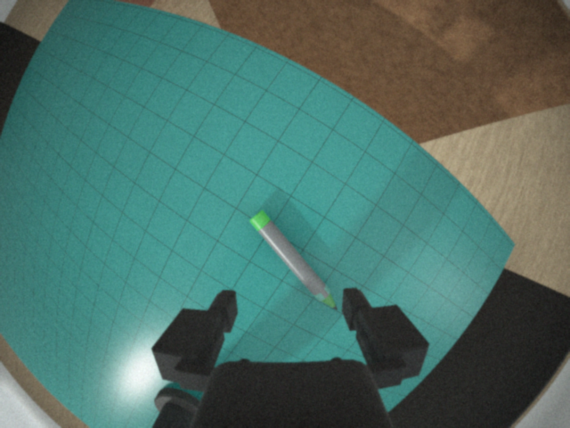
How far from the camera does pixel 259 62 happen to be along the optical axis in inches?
9.45

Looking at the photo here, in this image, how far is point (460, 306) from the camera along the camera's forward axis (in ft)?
0.888

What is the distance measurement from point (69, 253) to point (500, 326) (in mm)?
846

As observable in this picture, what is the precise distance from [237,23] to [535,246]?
85.49 inches

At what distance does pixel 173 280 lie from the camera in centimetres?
27.0

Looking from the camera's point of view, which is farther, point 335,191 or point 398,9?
point 398,9

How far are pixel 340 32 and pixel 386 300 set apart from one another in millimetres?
657

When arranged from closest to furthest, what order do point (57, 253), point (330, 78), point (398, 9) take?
point (57, 253)
point (398, 9)
point (330, 78)

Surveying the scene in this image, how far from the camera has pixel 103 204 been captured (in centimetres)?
26.1

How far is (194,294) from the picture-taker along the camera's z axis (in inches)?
10.68

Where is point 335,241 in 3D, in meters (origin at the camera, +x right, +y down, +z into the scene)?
(0.055, 0.030, 0.262)

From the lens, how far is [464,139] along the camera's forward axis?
97.9cm

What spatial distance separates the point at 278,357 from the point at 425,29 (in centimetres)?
65.0

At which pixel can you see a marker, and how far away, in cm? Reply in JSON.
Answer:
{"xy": [292, 258], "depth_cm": 24.6}

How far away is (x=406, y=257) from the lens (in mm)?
263

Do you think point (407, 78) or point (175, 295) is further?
point (407, 78)

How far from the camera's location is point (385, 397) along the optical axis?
0.951ft

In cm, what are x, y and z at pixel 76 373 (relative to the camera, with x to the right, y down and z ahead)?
(-44.7, 34.0, 30.3)
